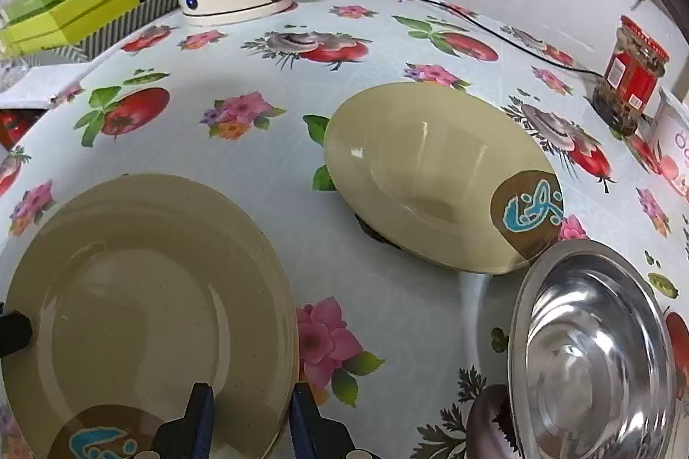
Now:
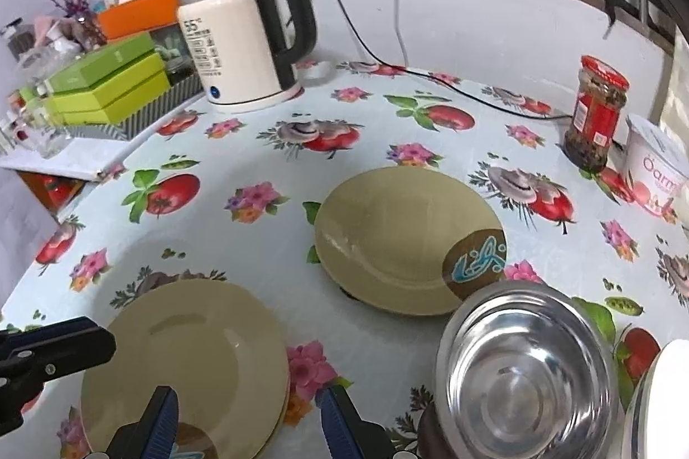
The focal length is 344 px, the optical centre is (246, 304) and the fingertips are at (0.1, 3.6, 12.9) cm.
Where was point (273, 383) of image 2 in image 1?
[272, 363]
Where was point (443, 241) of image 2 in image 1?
[487, 179]
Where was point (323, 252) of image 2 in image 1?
[339, 177]
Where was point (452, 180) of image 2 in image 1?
[490, 107]
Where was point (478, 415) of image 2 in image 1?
[536, 407]
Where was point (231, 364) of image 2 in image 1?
[209, 333]
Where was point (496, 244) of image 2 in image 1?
[550, 190]
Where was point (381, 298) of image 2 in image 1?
[419, 242]
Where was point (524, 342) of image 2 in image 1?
[582, 318]
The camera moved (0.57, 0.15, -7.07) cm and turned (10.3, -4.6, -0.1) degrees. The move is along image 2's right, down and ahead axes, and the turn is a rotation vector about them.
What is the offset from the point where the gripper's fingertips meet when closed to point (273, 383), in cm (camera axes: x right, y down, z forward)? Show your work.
Match in image 1: (272, 363)
Lens distortion: small
Corrected for the turn = (272, 363) rotated by (-10.3, 4.6, 0.1) degrees = (302, 430)
Parallax in y = 430 - 383 = 47 px
Pixels from centre = 430 - 304 = 126 px
Depth = (focal length * move down - pixels from centre * move ahead) / parallax = (344 * 0.15 - 126 * (-7.07)) / 47 = (51.6 - (-890.82)) / 47 = 942.42 / 47 = 20.1 cm
Right of the camera = (x - centre x) * depth / focal length = (273 - 246) * 20.1 / 344 = 1.6 cm
Down from the camera = (y - centre y) * depth / focal length = (383 - 304) * 20.1 / 344 = 4.6 cm
Offset = (right, down, depth) - fingertips = (1.6, 4.6, 20.1) - (0.1, 3.6, 12.9) = (1.5, 1.0, 7.2) cm
Between the fingers? no
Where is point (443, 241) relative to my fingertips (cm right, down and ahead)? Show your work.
Match in image 1: (487, 179)
Lens distortion: too large to triangulate
Depth by eye ≈ 22.5 cm
Right of the camera ≈ 14.8 cm
Down from the camera ≈ -4.7 cm
Offset = (right, down, depth) - fingertips = (14.8, -4.7, 22.5) - (0.1, 3.6, 12.9) = (14.7, -8.3, 9.6) cm
Between the fingers? no
